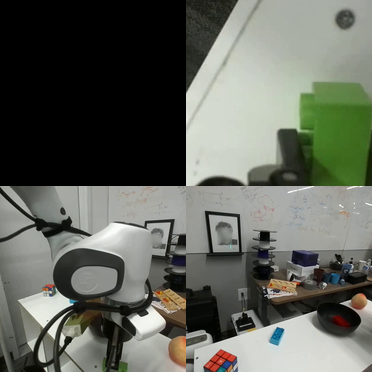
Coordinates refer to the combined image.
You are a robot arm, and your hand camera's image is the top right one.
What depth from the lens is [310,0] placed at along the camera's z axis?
18.2 cm

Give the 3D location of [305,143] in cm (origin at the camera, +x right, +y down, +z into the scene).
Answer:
(0.9, 1.8, 15.6)

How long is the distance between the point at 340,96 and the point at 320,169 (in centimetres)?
2.7

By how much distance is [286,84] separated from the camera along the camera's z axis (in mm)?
188

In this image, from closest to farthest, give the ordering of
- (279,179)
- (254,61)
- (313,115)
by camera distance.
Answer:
(279,179), (313,115), (254,61)

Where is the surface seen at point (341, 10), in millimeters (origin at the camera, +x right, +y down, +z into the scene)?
(25, -34, 184)

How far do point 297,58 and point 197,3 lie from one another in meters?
0.76

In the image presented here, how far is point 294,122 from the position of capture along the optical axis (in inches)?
7.56

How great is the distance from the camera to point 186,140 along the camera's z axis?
189mm

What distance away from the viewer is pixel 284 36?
0.603 feet

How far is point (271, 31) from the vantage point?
183 mm

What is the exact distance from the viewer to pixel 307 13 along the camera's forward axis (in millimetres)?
183

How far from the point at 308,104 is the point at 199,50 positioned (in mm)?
798

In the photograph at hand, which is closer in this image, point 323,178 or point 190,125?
point 323,178

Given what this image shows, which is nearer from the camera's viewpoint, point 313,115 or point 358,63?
point 313,115

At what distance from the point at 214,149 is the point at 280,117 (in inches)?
1.29

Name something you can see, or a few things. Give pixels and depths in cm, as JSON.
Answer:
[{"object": "green block", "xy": [341, 152], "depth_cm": 14.7}, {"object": "studded green plastic brick", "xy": [342, 124], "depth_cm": 14.5}]

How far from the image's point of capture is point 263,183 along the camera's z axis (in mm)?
130
